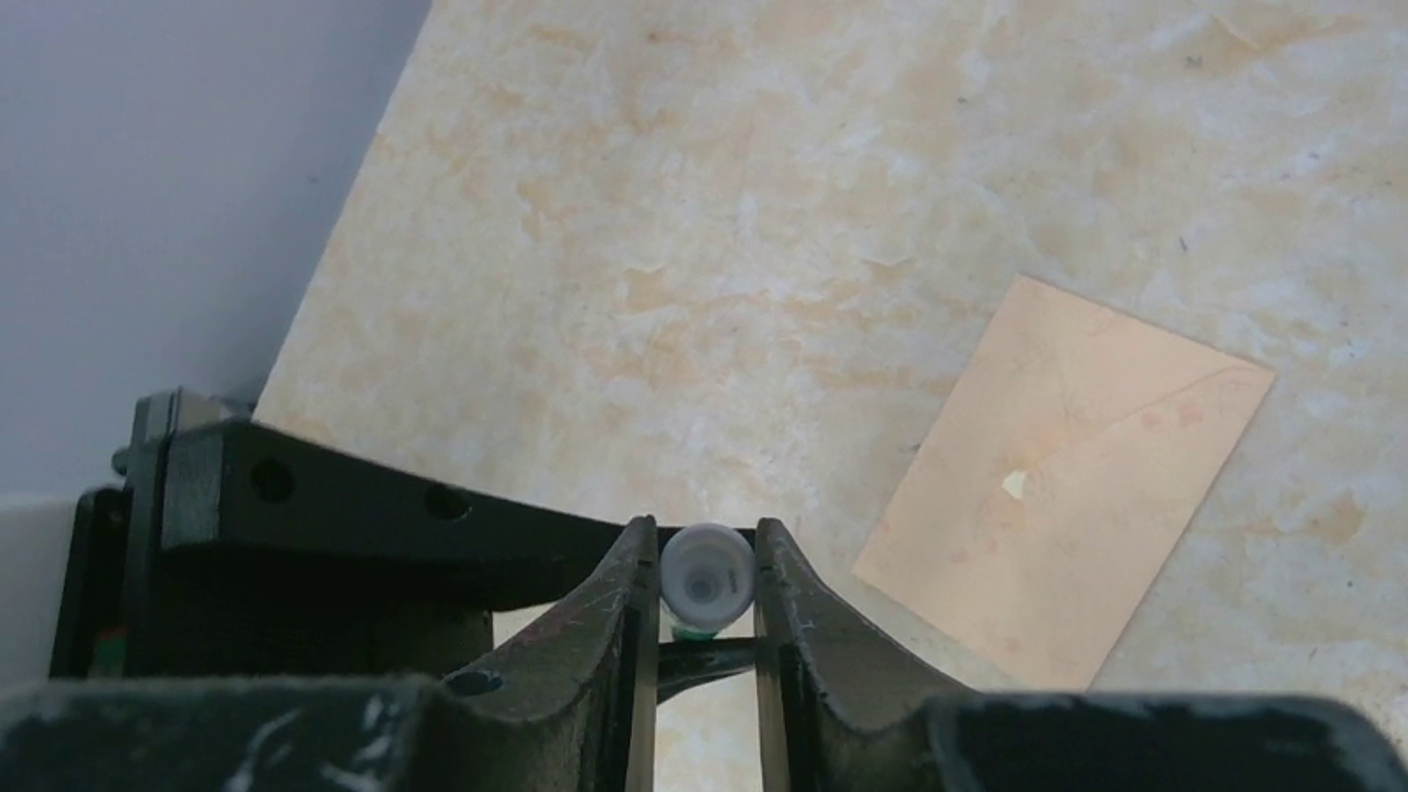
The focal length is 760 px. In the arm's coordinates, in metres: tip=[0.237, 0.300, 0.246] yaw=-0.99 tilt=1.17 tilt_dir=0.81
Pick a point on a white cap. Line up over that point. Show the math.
White cap: at (708, 567)
Going straight down, the gripper lands at: (959, 580)
Offset right in the image ≈ 0.010 m (measured parallel to the ground, though from here the point appears left of the landing spot)
Offset up in the image ≈ -0.008 m
Image right, in the arm's axes = (cos(yaw), sin(yaw)) = (cos(-0.99), sin(-0.99)) = (0.549, -0.836)
Image up, in the arm's axes = (-sin(yaw), cos(yaw)) = (0.836, 0.549)
Move = offset right * image right + offset up * image up = 0.010 * (0.549, -0.836) + (-0.008) * (0.836, 0.549) = (-0.001, -0.013) m
New position = tip + move = (0.237, 0.300) + (-0.001, -0.013) = (0.236, 0.287) m
Distance to move = sqrt((-0.001)^2 + (-0.013)^2) = 0.013 m
Lined up before the move (within 0.02 m)? 0.013 < 0.02, so yes
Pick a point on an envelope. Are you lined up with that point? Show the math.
Envelope: at (1097, 412)
Going straight down, the gripper lands at: (959, 580)
Offset right in the image ≈ 0.065 m
Offset up in the image ≈ 0.070 m
Image right, in the arm's axes = (cos(yaw), sin(yaw)) = (cos(-0.99), sin(-0.99)) = (0.549, -0.836)
Image up, in the arm's axes = (-sin(yaw), cos(yaw)) = (0.836, 0.549)
Move = offset right * image right + offset up * image up = 0.065 * (0.549, -0.836) + 0.070 * (0.836, 0.549) = (0.094, -0.016) m
New position = tip + move = (0.237, 0.300) + (0.094, -0.016) = (0.331, 0.284) m
Distance to move = sqrt(0.094^2 + (-0.016)^2) = 0.095 m
Lined up (within 0.02 m)? 0.095 >= 0.02, so no
